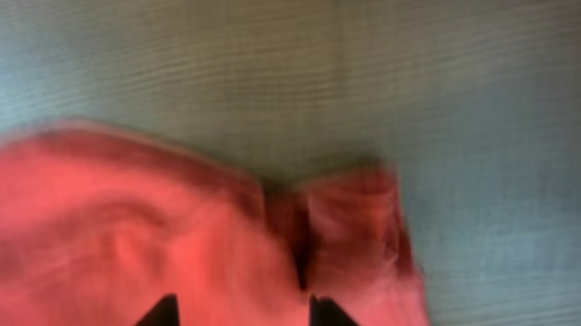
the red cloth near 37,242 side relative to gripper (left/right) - left
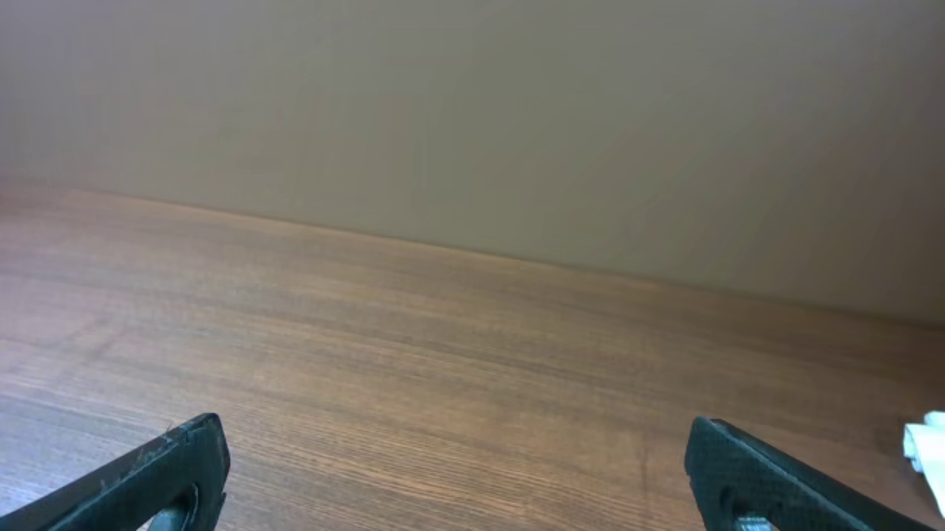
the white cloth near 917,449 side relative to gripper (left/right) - right
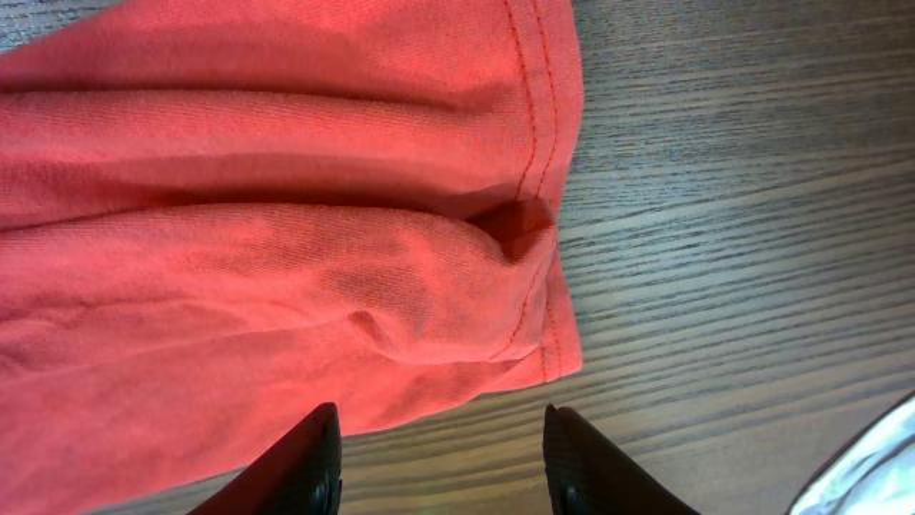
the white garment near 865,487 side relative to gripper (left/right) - right
